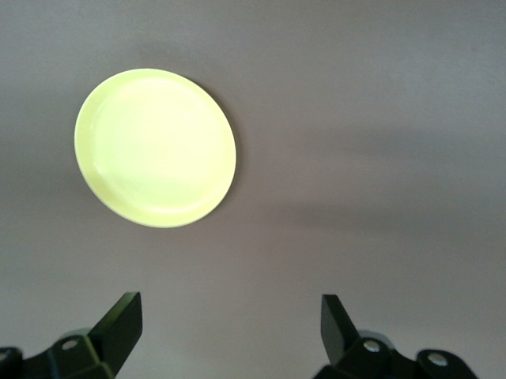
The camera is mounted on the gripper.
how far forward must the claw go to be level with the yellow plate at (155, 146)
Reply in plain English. The approach-axis offset between the TCP and the yellow plate at (155, 146) is 0.212 m.
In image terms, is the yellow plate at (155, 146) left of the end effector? yep
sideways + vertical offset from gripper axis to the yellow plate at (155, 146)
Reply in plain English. The alignment correction needed for the yellow plate at (155, 146) in gripper coordinates is 0.106 m left and 0.089 m up.
